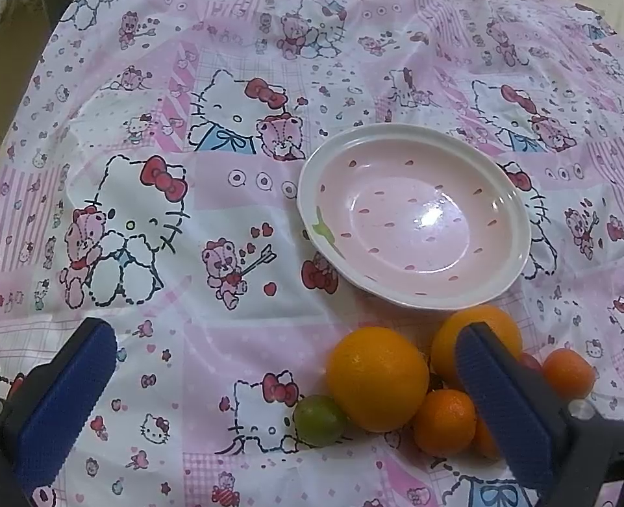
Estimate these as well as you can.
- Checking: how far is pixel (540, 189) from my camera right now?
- approximately 35.2 cm
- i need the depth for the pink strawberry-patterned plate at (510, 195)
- approximately 32.9 cm
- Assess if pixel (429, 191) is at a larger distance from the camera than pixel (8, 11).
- no
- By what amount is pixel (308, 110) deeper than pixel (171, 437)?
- approximately 17.4 cm
